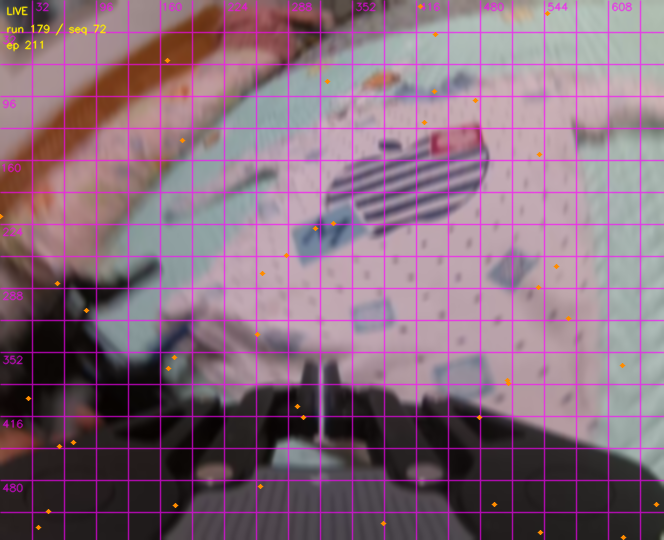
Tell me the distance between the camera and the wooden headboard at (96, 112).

123.3 cm, roughly.

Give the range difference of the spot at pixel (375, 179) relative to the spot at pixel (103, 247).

-47.8 cm.

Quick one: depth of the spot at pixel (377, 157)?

Roughly 37.3 cm.

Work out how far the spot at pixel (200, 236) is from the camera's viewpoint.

I'd estimate 49.0 cm.

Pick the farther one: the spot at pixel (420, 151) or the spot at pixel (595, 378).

The spot at pixel (420, 151) is the farther one.

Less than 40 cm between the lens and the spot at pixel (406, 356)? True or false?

True

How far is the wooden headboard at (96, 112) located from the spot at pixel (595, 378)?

About 178.7 cm, straight-line.

